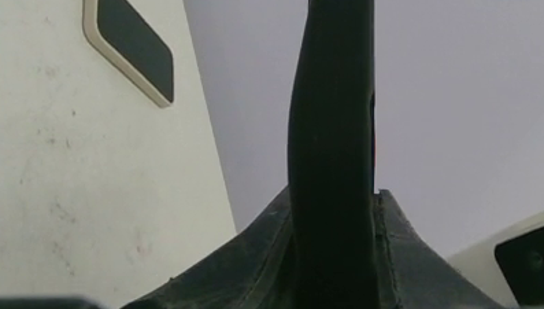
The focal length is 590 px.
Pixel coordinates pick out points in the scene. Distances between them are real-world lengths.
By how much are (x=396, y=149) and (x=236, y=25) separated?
0.28 meters

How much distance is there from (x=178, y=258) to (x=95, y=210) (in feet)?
0.47

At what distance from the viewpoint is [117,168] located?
0.54 metres

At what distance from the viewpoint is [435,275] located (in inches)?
3.44

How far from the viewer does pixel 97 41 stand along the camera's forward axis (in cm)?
53.9

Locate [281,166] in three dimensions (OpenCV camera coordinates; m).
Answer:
(0.016, 0.016, 0.830)

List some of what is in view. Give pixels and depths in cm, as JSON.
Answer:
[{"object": "cased phone", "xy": [330, 80], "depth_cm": 8.7}]

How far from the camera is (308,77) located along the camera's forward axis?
0.288ft

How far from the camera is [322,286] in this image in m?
0.09

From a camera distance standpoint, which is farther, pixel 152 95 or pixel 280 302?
pixel 152 95

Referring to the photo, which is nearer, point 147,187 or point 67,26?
point 67,26

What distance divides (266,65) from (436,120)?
24.6 cm

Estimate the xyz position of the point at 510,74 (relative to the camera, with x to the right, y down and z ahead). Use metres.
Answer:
(0.322, -0.107, 0.759)

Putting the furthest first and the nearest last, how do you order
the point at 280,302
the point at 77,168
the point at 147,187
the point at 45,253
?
the point at 147,187 → the point at 77,168 → the point at 45,253 → the point at 280,302

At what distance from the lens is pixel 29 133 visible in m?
0.43

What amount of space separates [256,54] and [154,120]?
0.25 metres

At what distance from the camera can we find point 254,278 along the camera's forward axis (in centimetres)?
9.0

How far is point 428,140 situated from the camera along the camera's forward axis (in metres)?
0.79
